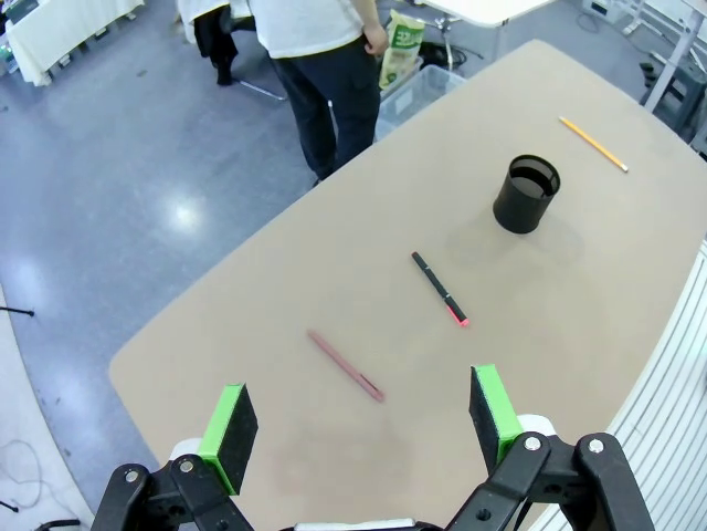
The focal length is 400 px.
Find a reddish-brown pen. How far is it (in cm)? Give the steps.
Position in the image: (345, 366)
Edge pixels: (309, 332), (382, 400)
Size in pixels = √((382 - 309)² + (400 - 332)²) = 100 px
True size ≈ 14.0 cm
Depth = focal length · true size / size in pixels = 400 · 14.0 / 100 = 56.0 cm
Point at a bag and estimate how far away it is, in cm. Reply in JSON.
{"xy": [403, 45], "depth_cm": 177.6}
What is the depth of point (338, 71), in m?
1.113
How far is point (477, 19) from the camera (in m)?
0.884
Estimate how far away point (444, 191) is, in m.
0.652
